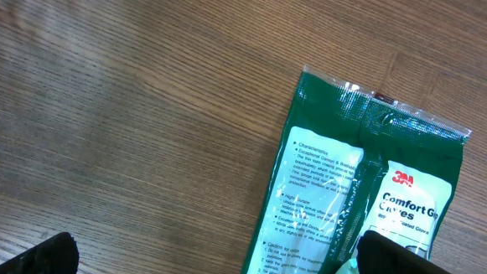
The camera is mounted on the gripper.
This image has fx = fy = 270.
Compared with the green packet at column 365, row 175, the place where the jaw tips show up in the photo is lower.
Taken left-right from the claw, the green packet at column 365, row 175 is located 10 cm right.
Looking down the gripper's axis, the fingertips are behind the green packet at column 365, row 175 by 9 cm.
